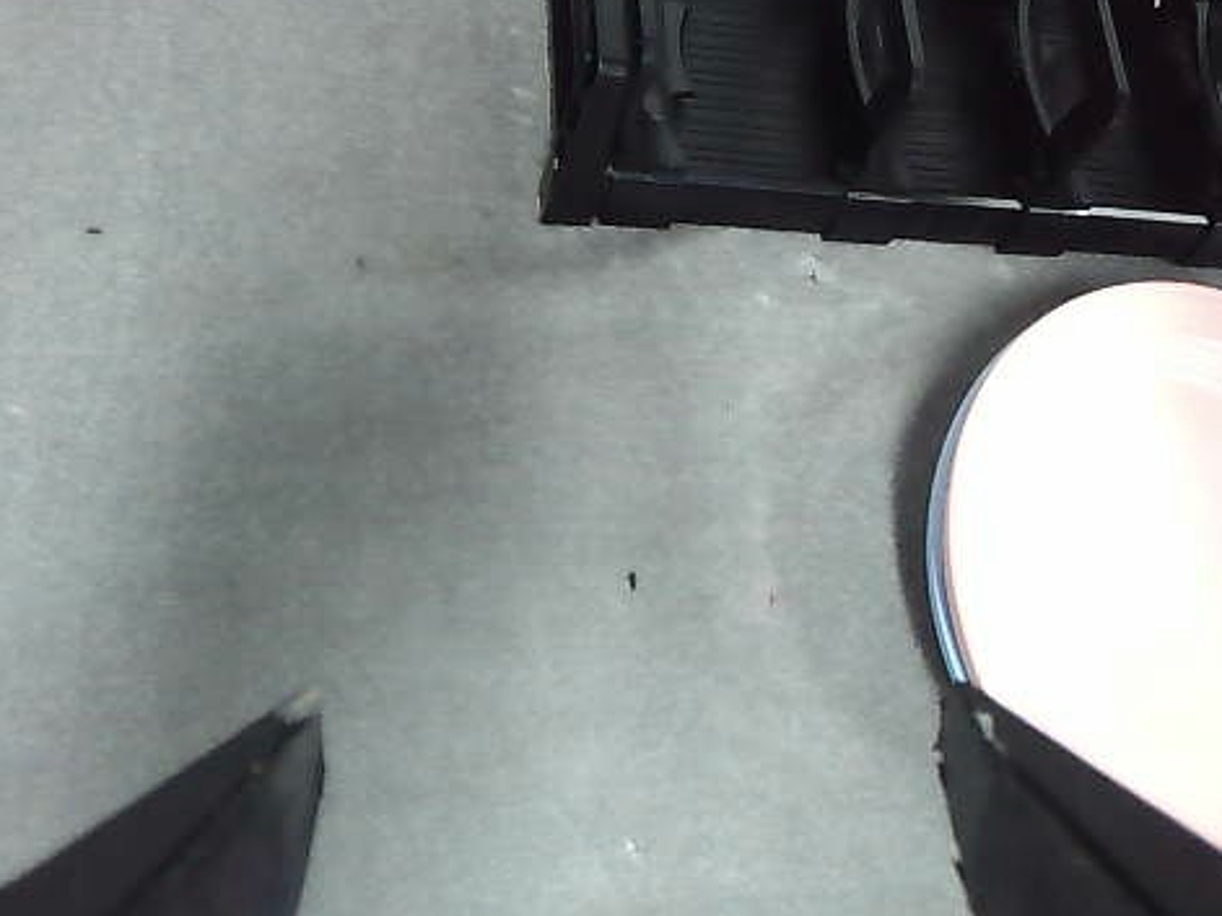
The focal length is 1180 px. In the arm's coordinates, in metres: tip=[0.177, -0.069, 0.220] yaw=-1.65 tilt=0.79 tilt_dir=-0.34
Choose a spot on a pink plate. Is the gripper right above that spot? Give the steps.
Pink plate: at (1189, 512)
Where the gripper would land: (445, 857)
Gap right in the picture ≈ 0.240 m
Gap up in the picture ≈ 0.111 m
Picture right, in the arm's axes = (cos(yaw), sin(yaw)) = (cos(-1.65), sin(-1.65)) = (-0.079, -0.997)
Picture up, in the arm's axes = (-sin(yaw), cos(yaw)) = (0.997, -0.079)
Move = gap right × picture right + gap up × picture up = 0.240 × (-0.079, -0.997) + 0.111 × (0.997, -0.079) = (0.092, -0.248) m
Goal = tip + move = (0.177, -0.069) + (0.092, -0.248) = (0.269, -0.317) m
Distance to move = √(0.092² + (-0.248)²) = 0.265 m
Lined up (within 0.02 m)? 0.265 ≥ 0.02, so no
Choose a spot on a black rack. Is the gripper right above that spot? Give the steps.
Black rack: at (831, 76)
Where the gripper would land: (445, 857)
Gap right in the picture ≈ 0.115 m
Gap up in the picture ≈ 0.253 m
Picture right, in the arm's axes = (cos(yaw), sin(yaw)) = (cos(-1.65), sin(-1.65)) = (-0.079, -0.997)
Picture up, in the arm's axes = (-sin(yaw), cos(yaw)) = (0.997, -0.079)
Move = gap right × picture right + gap up × picture up = 0.115 × (-0.079, -0.997) + 0.253 × (0.997, -0.079) = (0.243, -0.135) m
Goal = tip + move = (0.177, -0.069) + (0.243, -0.135) = (0.420, -0.204) m
Distance to move = √(0.243² + (-0.135)²) = 0.278 m
Lined up (within 0.02 m)? 0.278 ≥ 0.02, so no
